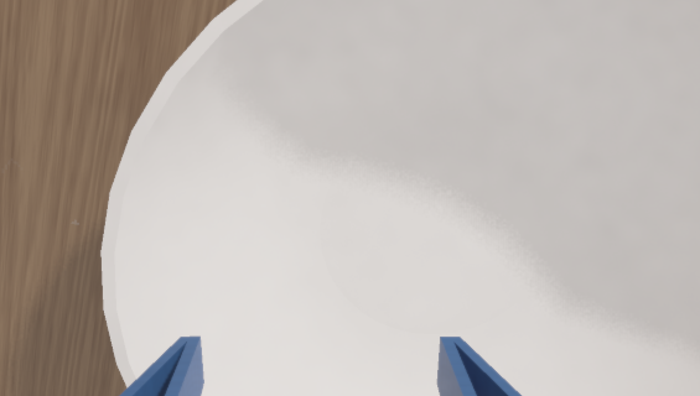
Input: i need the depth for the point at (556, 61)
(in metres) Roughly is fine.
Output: It's roughly 0.16 m from the lens.
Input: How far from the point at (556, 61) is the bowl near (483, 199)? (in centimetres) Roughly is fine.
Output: ~4 cm
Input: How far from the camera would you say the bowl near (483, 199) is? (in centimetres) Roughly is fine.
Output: The camera is 18 cm from the bowl near (483, 199).
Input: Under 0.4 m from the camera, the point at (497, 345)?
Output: yes
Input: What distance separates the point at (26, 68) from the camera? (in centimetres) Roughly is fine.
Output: Estimated at 16 cm.
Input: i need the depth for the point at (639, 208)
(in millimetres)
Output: That's 172 mm.
